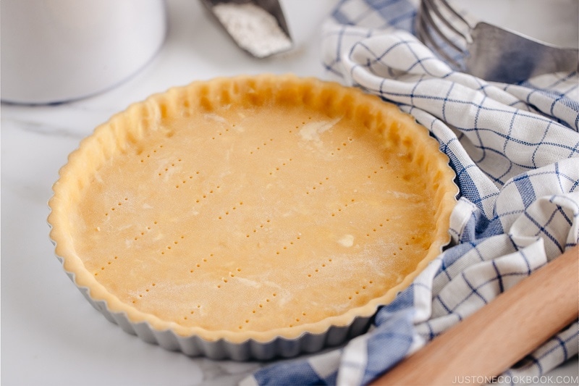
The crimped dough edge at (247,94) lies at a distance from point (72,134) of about 12 cm.
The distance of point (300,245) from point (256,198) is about 4 cm.
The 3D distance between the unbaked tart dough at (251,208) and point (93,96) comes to 16 cm.
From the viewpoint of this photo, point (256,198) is 61 cm away.
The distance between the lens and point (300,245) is 58 cm.
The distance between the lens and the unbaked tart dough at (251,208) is 60 cm.
